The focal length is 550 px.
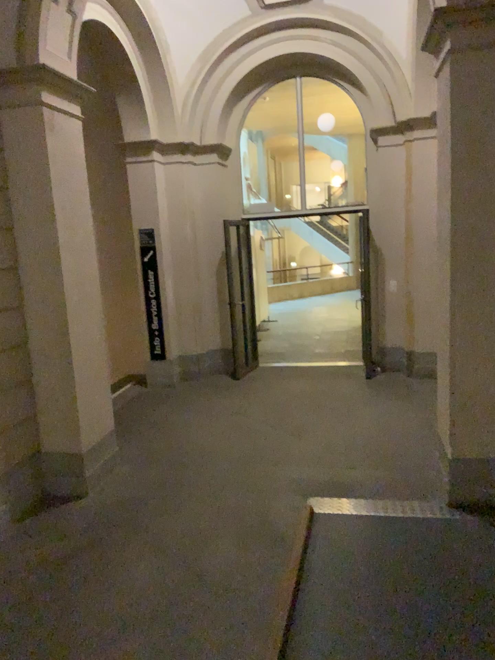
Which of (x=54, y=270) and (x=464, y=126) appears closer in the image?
(x=464, y=126)

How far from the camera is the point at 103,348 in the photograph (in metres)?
4.67

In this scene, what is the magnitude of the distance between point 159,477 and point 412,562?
218 centimetres

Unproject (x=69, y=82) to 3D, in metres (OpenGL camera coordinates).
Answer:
(-1.29, 1.80, -4.00)

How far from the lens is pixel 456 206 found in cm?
340

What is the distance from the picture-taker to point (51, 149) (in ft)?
13.0

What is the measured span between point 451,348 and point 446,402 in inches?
14.8

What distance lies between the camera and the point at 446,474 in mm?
3820

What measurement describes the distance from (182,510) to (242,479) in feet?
1.99

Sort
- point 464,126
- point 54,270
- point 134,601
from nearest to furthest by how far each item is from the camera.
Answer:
1. point 134,601
2. point 464,126
3. point 54,270

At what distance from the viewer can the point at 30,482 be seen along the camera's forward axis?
4.02 m

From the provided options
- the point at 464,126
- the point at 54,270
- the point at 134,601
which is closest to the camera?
the point at 134,601

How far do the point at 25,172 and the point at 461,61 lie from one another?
3.00 metres

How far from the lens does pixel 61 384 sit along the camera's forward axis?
4.16m

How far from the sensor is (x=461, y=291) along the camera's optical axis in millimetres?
3478

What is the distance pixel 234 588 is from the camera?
9.86ft

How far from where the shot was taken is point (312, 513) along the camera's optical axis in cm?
335

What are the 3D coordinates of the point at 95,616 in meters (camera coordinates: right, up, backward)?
(-0.78, -1.48, -2.85)

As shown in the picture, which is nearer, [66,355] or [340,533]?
[340,533]

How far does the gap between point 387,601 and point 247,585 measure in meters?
0.77

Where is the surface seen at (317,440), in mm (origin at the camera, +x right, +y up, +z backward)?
(632, -1005, -4986)

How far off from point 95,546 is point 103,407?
1388 millimetres
